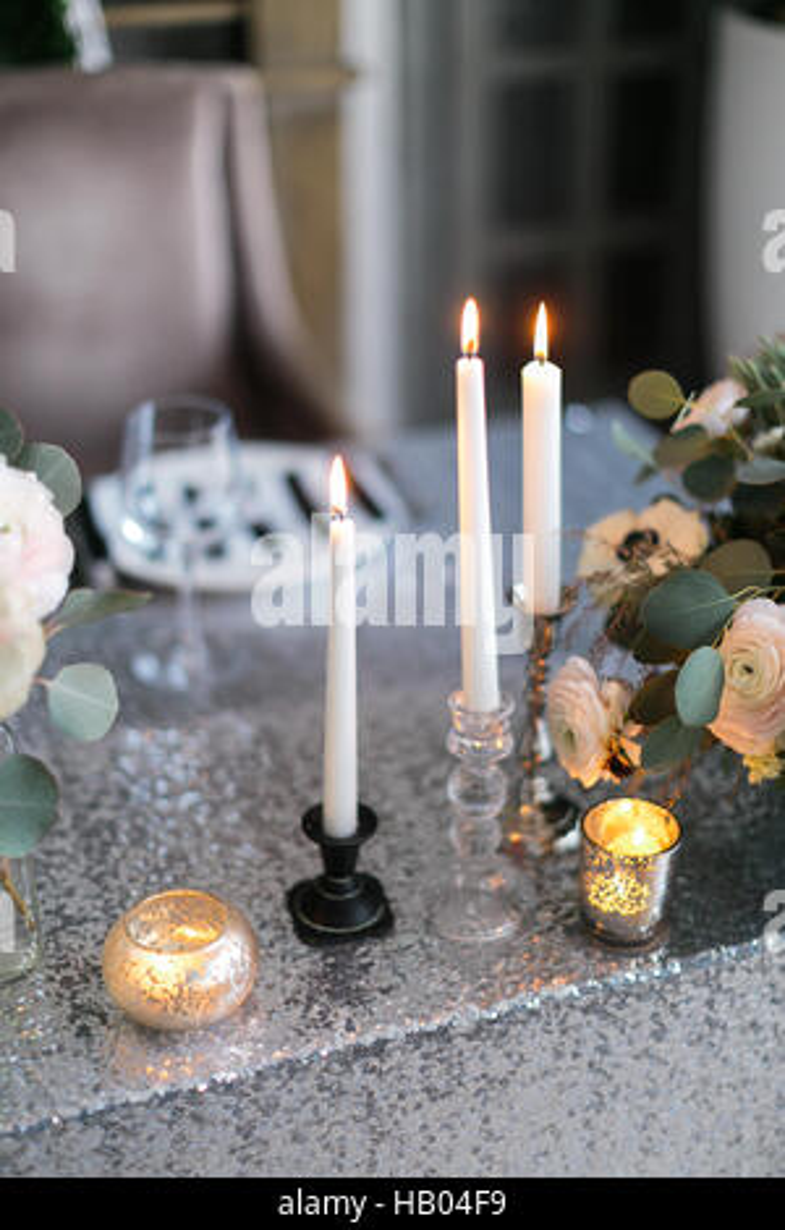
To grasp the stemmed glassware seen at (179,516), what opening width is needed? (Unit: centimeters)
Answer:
7.6 centimeters.
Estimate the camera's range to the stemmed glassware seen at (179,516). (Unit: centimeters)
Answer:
157.8 centimeters.
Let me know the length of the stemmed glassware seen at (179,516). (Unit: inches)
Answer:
7.6 inches.
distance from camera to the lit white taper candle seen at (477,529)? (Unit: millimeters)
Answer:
1198 millimeters.
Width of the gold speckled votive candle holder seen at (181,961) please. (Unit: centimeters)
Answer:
7.7 centimeters.
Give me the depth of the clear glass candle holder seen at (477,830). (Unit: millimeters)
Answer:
1301 millimeters.
